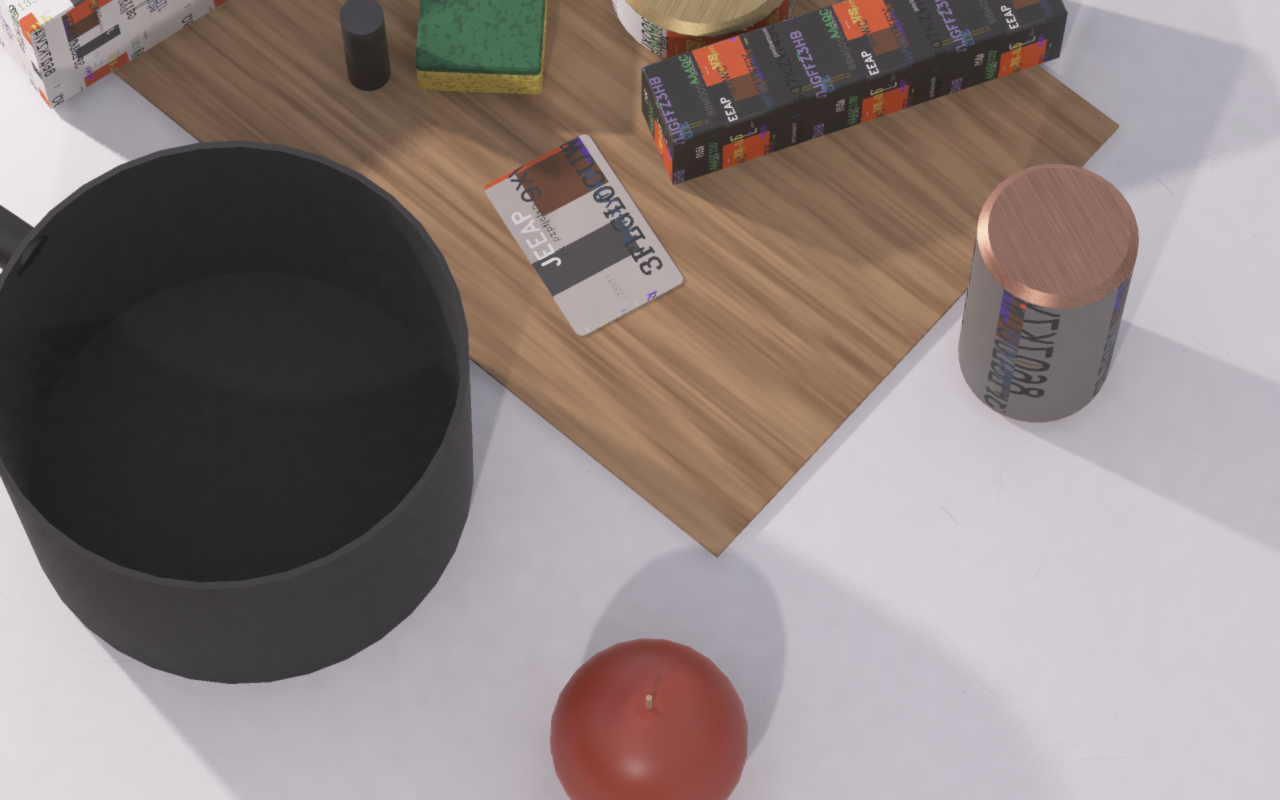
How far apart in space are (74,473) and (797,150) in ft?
1.15

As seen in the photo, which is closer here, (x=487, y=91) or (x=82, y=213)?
(x=82, y=213)

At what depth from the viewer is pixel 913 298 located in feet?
5.74

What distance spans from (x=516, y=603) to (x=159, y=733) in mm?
159

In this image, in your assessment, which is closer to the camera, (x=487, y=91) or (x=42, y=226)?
(x=42, y=226)

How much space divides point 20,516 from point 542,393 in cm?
23.8

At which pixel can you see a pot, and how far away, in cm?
(234, 408), 172.6 cm

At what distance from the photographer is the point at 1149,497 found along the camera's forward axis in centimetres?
171.2

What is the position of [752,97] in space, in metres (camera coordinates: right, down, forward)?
(0.049, -0.132, 1.743)

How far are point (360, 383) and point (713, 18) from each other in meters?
0.23

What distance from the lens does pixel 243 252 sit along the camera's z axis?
1.74m

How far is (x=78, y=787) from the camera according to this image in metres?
1.66

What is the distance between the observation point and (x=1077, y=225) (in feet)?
5.35

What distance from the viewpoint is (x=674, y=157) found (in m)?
1.75

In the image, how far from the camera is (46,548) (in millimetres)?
1618

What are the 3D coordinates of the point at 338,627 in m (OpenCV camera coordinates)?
(-0.124, 0.094, 1.645)

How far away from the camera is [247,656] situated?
5.405 ft

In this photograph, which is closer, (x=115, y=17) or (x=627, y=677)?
(x=627, y=677)

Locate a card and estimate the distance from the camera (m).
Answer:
(583, 235), 1.761 m
